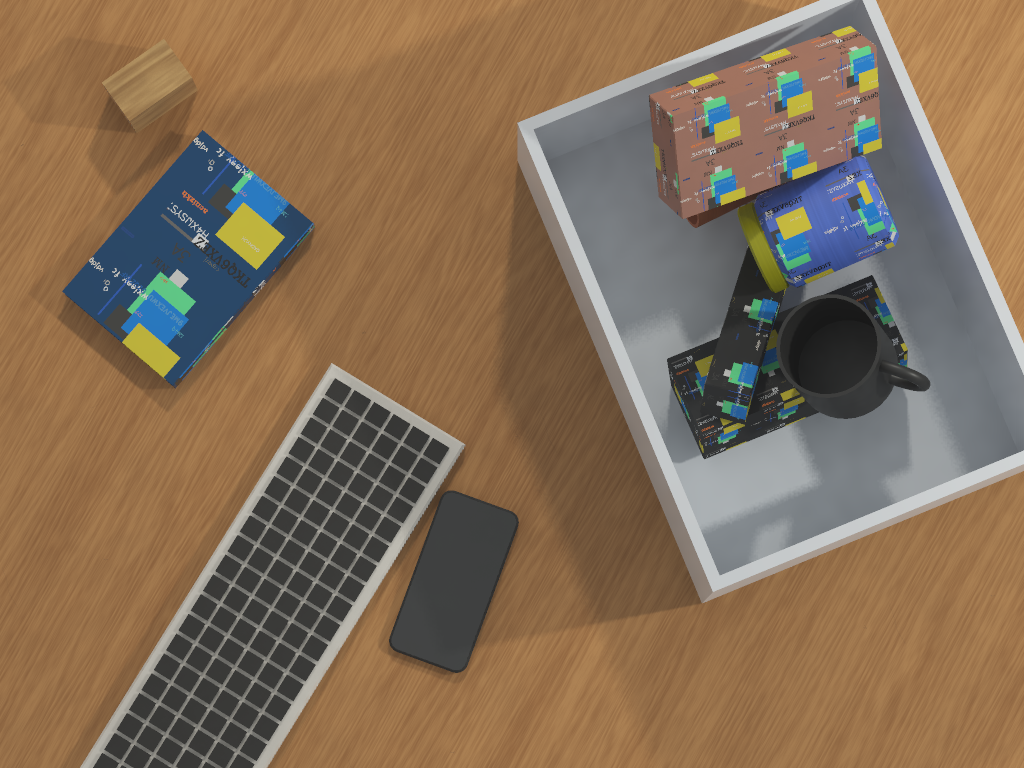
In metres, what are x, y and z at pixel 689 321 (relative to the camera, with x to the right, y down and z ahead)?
(0.148, -0.052, 2.931)

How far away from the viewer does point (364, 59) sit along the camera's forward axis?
296.0 cm

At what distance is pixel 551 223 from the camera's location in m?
2.856

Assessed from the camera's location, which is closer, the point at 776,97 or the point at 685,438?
the point at 776,97

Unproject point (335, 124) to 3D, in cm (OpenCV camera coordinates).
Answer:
(-14.8, -21.7, 295.4)

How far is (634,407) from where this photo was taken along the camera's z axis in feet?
9.090

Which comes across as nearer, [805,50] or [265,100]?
[805,50]

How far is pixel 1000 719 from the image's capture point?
9.499ft

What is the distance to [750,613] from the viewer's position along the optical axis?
2906 mm

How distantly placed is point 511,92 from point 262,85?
209mm

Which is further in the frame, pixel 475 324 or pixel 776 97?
pixel 475 324

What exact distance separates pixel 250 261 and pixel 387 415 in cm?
17.2

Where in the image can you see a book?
(189, 259)

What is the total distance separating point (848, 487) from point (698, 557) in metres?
0.224

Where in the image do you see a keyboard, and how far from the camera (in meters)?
(282, 585), 2.896 meters

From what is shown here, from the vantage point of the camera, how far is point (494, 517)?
2.908 m

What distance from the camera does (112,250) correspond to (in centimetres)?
292.3

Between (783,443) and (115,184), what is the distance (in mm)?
598

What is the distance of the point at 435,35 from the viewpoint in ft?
9.719
